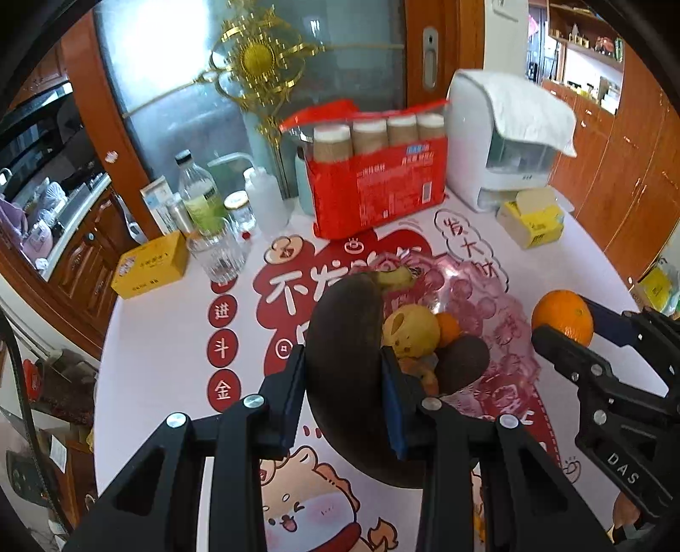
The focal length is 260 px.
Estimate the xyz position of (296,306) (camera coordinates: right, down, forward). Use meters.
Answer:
(-0.064, 0.028, 0.390)

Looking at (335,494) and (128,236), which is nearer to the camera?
(335,494)

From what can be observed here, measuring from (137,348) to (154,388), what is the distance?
9.9 cm

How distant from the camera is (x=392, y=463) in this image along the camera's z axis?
9.6 cm

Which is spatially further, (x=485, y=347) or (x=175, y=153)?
(x=175, y=153)

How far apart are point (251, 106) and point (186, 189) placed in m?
0.21

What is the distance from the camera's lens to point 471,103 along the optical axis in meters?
0.33

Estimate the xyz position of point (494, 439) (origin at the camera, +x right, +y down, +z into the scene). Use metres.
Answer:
(0.048, 0.047, 0.060)

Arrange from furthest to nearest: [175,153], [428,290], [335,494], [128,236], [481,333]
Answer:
[128,236] > [175,153] > [428,290] > [481,333] > [335,494]

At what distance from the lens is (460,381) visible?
25.8 cm

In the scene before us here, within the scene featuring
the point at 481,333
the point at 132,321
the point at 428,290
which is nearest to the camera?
the point at 481,333

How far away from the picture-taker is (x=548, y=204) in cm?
39.2

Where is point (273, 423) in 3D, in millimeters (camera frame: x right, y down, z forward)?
(-20, 42, 72)

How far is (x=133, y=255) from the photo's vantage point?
44.7 centimetres

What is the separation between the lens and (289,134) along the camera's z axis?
324mm

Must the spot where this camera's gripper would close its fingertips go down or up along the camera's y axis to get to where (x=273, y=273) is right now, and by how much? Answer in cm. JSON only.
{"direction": "up", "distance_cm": 6.0}

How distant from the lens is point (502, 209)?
1.457ft

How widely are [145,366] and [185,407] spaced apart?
12.3 centimetres

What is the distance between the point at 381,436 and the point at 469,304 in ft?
0.93

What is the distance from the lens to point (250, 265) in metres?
0.45

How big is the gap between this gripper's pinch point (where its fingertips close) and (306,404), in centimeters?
20.7

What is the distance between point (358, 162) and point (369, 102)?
0.23m

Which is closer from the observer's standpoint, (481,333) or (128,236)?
(481,333)

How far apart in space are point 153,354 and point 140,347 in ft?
0.14

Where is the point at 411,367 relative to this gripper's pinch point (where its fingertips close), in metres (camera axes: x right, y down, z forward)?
(0.076, 0.049, 0.127)

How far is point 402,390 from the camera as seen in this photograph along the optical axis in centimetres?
8.6

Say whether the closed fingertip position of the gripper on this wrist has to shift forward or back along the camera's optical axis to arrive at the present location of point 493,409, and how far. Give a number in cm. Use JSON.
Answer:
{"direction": "forward", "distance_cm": 10.3}
